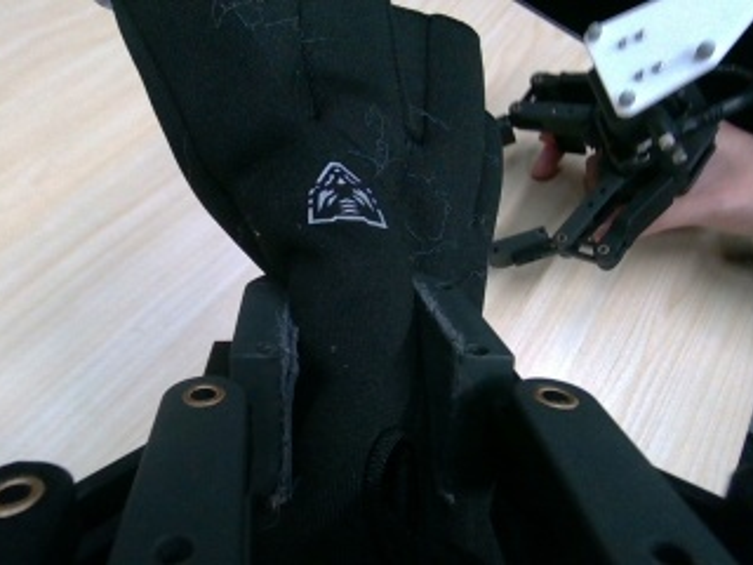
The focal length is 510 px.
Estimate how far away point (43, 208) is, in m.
0.296
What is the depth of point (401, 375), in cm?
8.6
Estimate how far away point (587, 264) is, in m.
0.338
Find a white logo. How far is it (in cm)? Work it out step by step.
Pixel: (347, 198)
Edge pixels: (309, 193), (373, 195)
Size in the image = √((373 − 309)² + (195 − 193)²) = 64 px
Physical size ≈ 1.2 cm
Distance = focal length × physical size ÷ size in the image = 510 × 1.2 ÷ 64 = 9.6 cm
